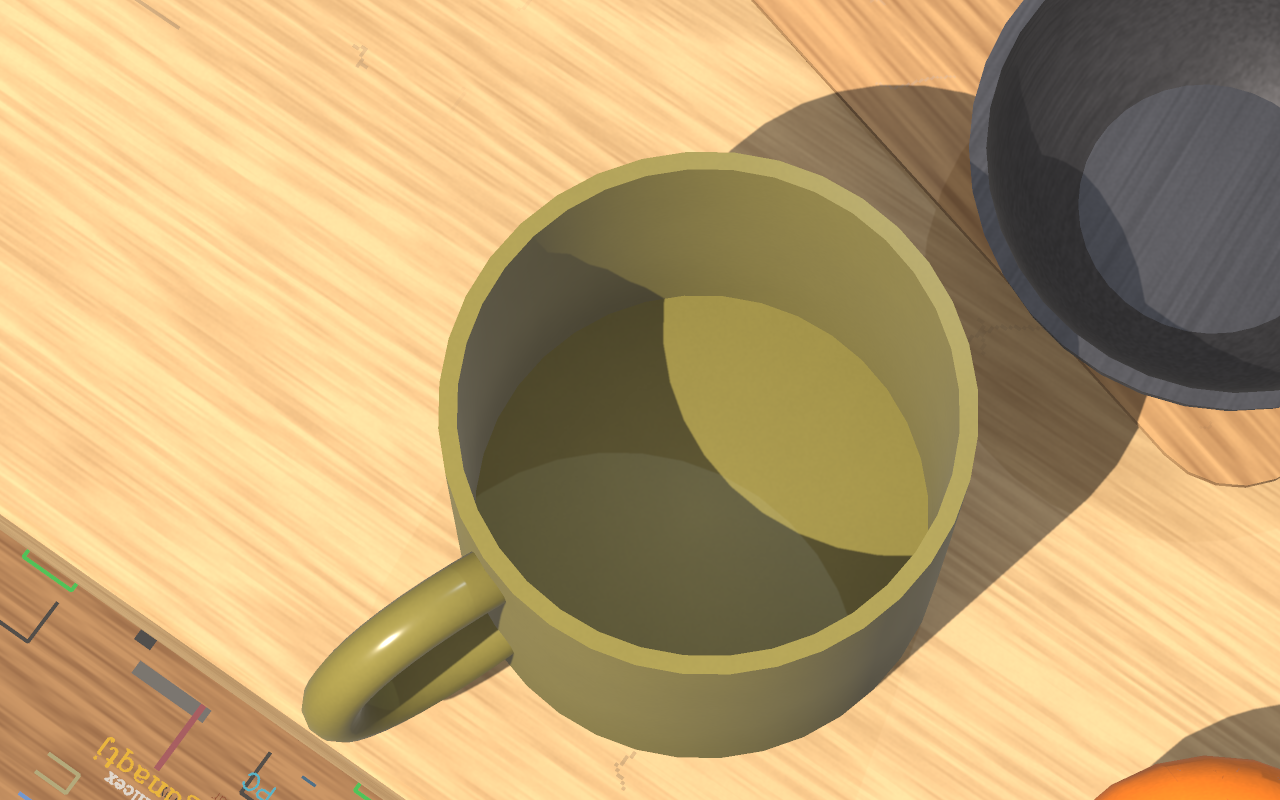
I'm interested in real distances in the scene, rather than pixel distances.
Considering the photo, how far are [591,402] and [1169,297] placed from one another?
10.6 cm

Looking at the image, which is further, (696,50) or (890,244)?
(696,50)

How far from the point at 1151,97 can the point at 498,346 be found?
136mm

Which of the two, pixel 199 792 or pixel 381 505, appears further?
pixel 199 792

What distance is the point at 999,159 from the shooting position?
72.1 centimetres

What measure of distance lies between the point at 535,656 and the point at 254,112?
127 mm

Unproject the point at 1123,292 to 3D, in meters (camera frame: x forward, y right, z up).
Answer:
(0.736, 0.087, 0.019)

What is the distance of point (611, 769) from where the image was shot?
72.0 cm

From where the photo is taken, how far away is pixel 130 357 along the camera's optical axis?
739 mm

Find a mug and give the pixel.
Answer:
(684, 465)

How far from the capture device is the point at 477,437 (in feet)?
2.333

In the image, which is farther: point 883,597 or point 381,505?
point 381,505

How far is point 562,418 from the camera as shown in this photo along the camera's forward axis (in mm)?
732

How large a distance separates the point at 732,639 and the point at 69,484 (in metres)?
0.122

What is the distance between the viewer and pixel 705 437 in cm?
73.1

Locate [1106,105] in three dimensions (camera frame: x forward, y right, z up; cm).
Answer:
(74.2, 8.5, 5.3)

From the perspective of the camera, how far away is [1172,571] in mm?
729

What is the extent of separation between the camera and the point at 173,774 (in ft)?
5.377
